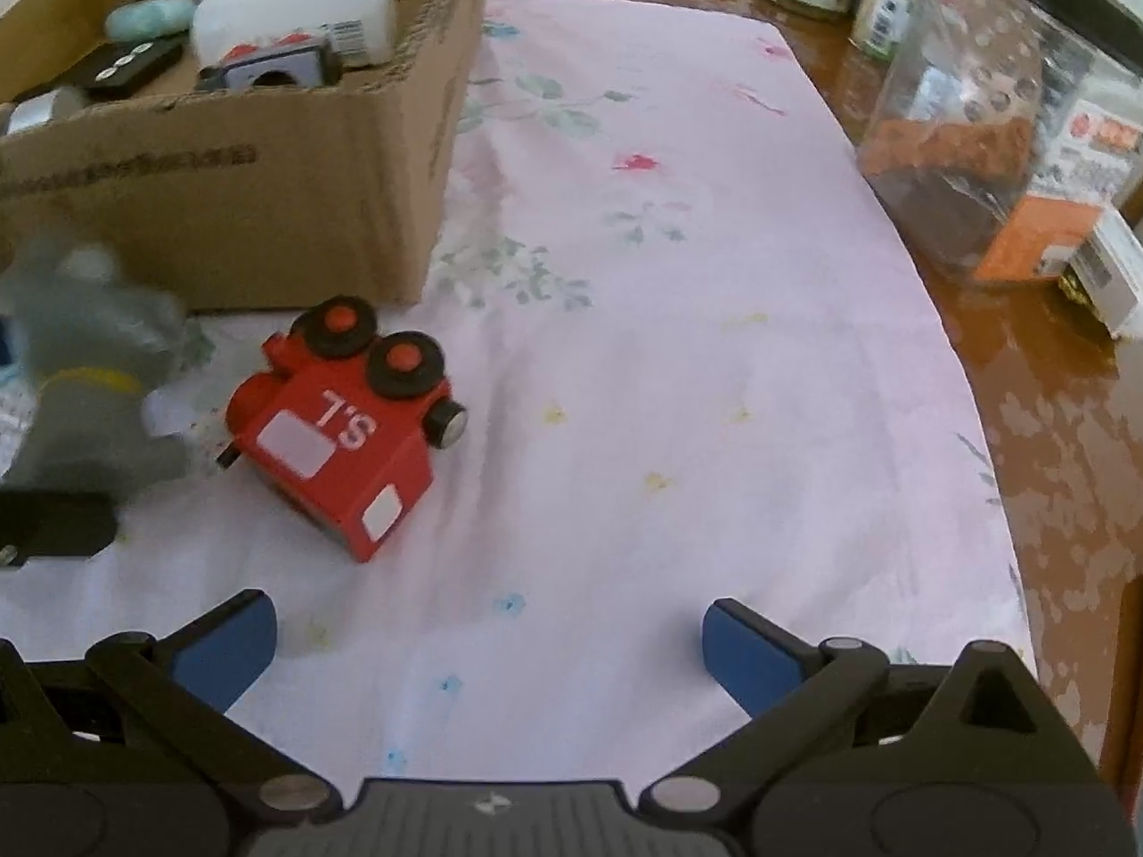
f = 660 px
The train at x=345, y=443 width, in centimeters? about 5.3 cm
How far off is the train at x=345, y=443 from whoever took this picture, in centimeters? about 14.1 cm
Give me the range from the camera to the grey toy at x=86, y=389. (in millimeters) about 137 mm
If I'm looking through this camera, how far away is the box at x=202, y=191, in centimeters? about 14.8 cm
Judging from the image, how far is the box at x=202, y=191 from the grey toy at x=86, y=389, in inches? about 2.3 in
